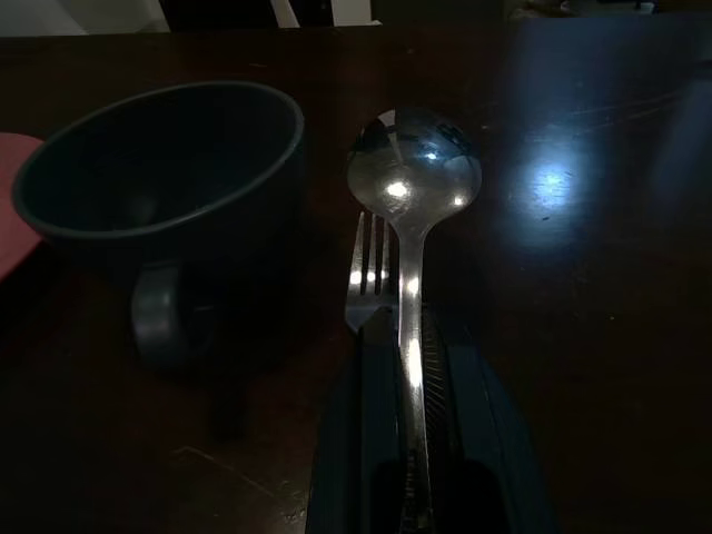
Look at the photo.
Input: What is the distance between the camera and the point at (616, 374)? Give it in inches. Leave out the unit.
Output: 6.3
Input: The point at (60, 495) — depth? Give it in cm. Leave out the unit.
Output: 14.7
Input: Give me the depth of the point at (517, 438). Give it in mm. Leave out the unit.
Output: 73
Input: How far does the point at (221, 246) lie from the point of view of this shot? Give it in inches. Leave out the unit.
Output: 5.8
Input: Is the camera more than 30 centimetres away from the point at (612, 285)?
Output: No.
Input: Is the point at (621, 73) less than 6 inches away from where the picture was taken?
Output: No.
